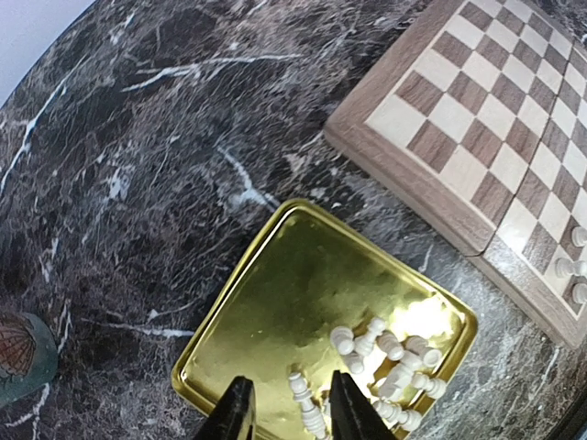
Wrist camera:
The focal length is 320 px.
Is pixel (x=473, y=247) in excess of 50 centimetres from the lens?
No.
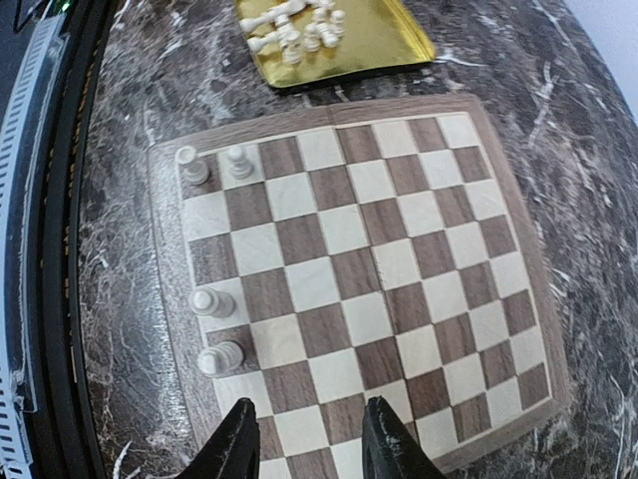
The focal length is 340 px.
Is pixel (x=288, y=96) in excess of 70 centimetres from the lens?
No.
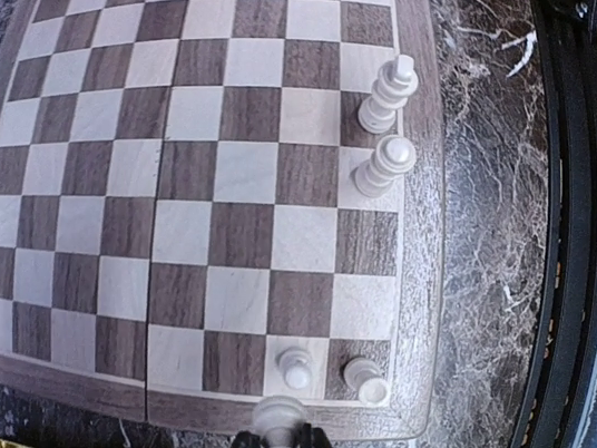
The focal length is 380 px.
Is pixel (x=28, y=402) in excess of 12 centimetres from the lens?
Yes.
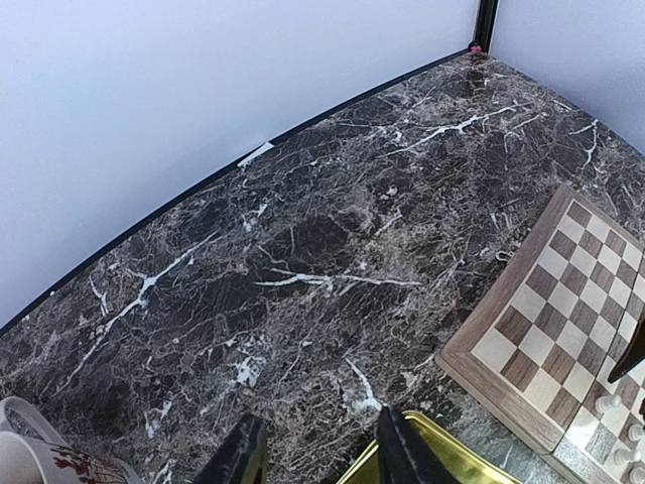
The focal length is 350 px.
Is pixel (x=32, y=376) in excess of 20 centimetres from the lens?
Yes.
